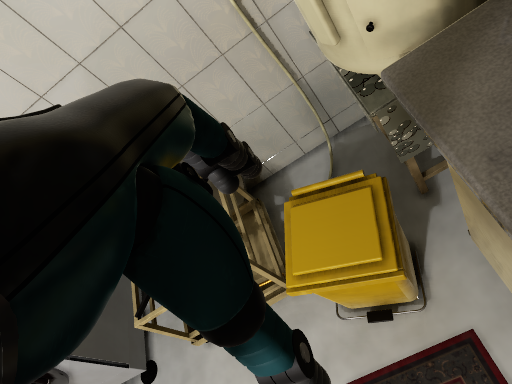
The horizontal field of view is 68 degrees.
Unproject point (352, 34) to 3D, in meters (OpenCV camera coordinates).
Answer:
(0.238, -0.388, 0.941)

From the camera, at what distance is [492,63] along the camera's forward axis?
2.256 feet

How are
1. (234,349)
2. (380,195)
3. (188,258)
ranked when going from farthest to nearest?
(380,195), (234,349), (188,258)

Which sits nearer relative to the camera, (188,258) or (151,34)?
(188,258)

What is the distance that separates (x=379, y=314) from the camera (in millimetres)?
1344

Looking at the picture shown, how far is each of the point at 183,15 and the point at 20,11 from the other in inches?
19.07

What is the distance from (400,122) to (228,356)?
118.8 cm

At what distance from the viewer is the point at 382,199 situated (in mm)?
1103

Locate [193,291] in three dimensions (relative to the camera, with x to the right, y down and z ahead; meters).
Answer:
(-0.016, 0.025, 0.095)

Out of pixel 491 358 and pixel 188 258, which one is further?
pixel 491 358

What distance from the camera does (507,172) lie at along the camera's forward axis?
0.591 m

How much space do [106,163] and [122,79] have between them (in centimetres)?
144.7

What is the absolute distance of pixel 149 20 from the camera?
4.131ft

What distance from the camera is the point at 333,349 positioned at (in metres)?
1.432

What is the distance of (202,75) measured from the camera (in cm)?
145.9

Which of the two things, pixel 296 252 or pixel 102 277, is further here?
pixel 296 252

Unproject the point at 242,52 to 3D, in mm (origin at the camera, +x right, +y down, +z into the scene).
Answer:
(-51, -522, 1430)

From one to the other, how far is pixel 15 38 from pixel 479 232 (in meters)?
1.487

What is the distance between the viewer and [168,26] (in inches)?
50.76

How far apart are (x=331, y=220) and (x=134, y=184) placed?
1.094 meters

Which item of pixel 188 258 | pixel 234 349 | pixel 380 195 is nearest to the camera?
pixel 188 258

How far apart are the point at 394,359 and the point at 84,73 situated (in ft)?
4.793

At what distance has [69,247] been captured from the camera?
0.062m
